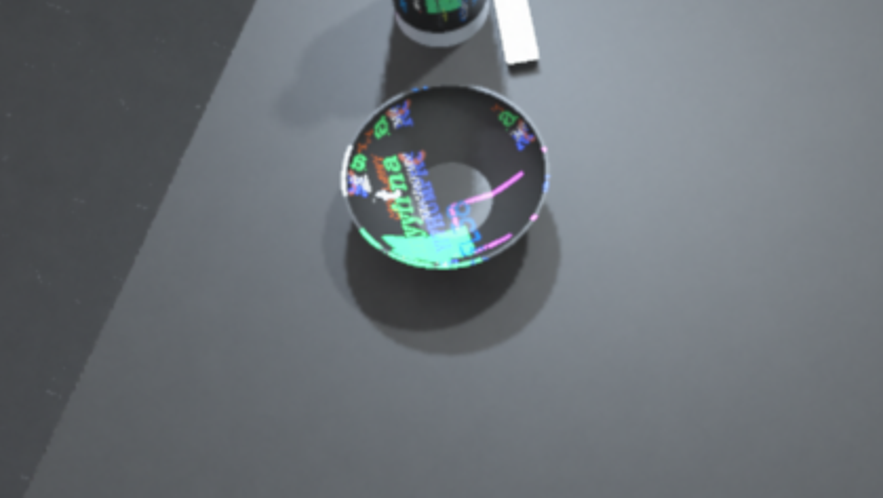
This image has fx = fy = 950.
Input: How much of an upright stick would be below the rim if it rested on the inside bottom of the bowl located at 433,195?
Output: 3.8 centimetres
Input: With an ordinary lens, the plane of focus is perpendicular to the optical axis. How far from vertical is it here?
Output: 66 deg
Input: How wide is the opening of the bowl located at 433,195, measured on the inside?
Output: 12.3 centimetres
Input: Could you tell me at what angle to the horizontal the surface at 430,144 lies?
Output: 38 deg
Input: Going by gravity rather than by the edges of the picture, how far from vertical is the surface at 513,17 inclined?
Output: 89 deg
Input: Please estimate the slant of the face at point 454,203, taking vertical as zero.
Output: 90 deg
